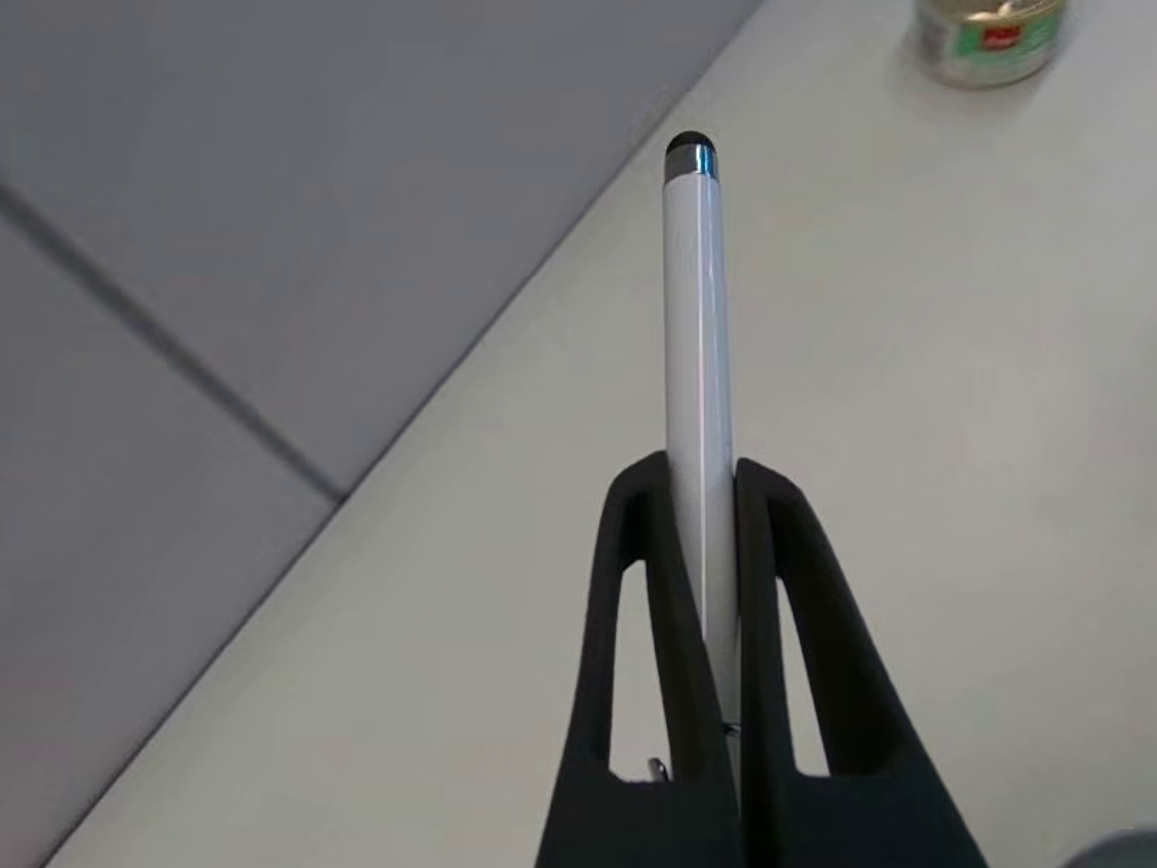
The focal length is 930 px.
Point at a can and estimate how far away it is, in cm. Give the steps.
Pixel: (995, 55)
Edge pixels: (921, 43), (1055, 43)
Span in the image = 1055 - 921 = 134 px
Real span ~ 5.4 cm
Distance = focal length * real span / span in the image = 930 * 5.4 / 134 = 37.5 cm
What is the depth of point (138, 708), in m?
0.333
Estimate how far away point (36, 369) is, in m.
0.239
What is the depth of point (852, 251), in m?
0.376
